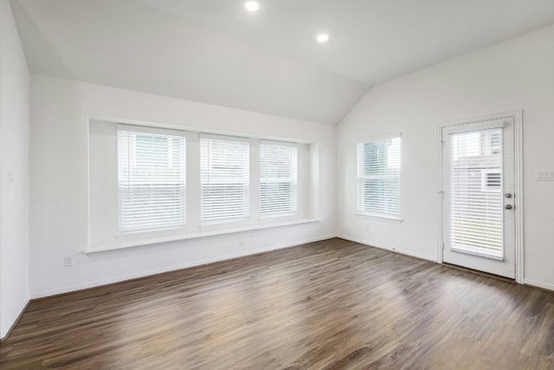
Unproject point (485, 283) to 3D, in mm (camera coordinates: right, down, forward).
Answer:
(2666, 1263, 3246)

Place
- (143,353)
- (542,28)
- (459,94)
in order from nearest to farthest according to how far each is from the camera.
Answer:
(143,353)
(542,28)
(459,94)

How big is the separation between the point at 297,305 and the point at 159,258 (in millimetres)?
2124

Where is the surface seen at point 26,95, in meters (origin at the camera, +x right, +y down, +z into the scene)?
(-2.73, -0.97, 2.76)

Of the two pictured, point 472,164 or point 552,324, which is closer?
point 552,324

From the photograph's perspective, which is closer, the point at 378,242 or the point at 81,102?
the point at 81,102

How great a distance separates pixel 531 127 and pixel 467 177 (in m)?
0.89

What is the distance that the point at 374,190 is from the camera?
5.08m

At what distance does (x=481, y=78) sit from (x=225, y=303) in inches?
177

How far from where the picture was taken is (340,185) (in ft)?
18.8

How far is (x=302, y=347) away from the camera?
203 cm

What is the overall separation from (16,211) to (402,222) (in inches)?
206

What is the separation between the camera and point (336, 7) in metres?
2.64

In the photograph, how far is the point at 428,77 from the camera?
13.5 ft

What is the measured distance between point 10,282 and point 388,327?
11.4 feet

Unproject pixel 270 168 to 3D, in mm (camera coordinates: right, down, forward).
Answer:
(-133, -337, 5188)

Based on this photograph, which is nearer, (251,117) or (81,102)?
(81,102)

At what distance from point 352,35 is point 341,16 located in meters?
0.44

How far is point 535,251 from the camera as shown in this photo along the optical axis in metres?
3.14

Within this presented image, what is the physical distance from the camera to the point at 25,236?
2748 millimetres

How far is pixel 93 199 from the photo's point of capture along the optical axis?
11.2 feet

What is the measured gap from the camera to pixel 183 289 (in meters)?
3.12

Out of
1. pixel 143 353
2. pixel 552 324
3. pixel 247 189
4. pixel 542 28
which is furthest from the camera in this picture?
pixel 247 189
